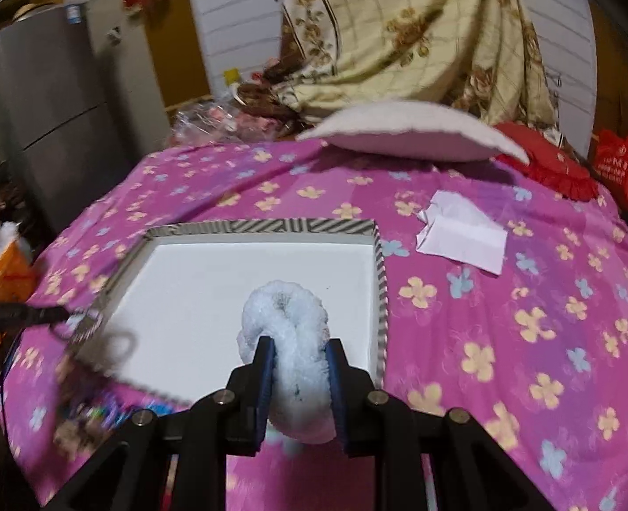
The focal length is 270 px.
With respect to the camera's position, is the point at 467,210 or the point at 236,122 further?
the point at 236,122

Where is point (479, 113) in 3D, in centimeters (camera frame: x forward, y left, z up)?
(70.6, -57.4, 49.7)

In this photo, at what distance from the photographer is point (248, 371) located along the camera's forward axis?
8.9 centimetres

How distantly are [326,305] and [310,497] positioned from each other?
179 mm

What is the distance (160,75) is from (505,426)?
1.71 m

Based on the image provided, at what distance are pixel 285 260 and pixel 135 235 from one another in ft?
0.92

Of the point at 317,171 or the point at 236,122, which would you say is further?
the point at 236,122

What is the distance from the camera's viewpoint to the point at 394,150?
466mm

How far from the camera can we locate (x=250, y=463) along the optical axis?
0.508ft

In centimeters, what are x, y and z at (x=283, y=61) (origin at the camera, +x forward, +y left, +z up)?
(78.2, 9.4, 70.1)

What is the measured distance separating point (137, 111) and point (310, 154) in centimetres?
143.2

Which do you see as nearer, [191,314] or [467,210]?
[191,314]

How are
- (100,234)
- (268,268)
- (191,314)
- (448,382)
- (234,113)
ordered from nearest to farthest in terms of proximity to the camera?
(448,382), (191,314), (268,268), (100,234), (234,113)

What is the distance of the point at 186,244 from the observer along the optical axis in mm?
367

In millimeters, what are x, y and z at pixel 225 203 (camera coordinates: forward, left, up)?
(450, 154, 92)

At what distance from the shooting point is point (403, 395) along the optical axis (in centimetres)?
18.6

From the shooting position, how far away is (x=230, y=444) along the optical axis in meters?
0.06

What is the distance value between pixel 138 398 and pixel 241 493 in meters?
0.14

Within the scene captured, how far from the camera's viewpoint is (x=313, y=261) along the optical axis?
1.023 feet

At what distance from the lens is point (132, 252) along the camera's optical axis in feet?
1.03

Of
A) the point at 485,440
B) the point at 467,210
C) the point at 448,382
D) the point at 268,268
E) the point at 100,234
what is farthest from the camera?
the point at 100,234

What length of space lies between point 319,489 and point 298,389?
11.8 centimetres

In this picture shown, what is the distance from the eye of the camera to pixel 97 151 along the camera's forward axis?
978 millimetres
